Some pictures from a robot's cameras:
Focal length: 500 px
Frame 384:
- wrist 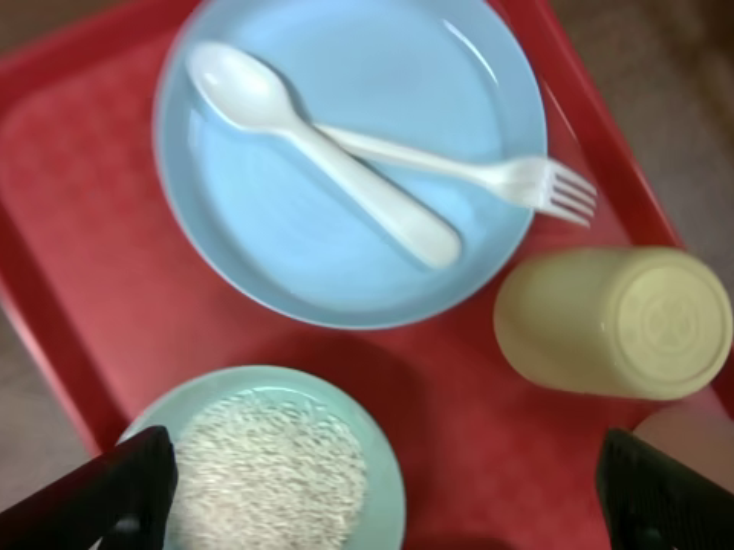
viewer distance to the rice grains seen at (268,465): 0.231 meters.
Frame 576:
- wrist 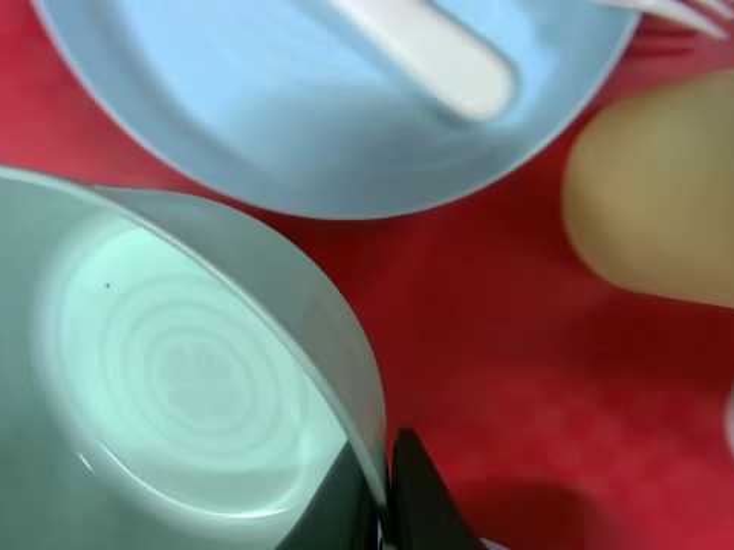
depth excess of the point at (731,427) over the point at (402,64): 0.025 meters.
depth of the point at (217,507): 0.123 meters.
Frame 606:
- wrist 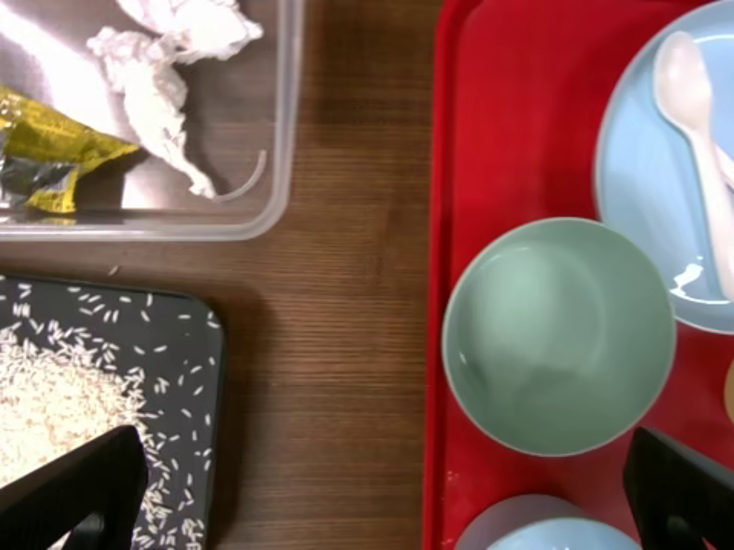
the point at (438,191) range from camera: 0.275 meters.
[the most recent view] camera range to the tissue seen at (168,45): 0.249 meters.
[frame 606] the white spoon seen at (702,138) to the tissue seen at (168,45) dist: 0.291 meters.
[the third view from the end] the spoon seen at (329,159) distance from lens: 0.243 meters.
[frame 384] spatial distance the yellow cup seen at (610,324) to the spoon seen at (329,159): 0.147 meters.
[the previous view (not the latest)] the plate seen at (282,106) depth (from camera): 0.165 meters.
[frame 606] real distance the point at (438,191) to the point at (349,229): 0.054 meters.
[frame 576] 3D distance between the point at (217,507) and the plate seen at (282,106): 0.121 meters.
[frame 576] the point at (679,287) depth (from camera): 0.130 meters.
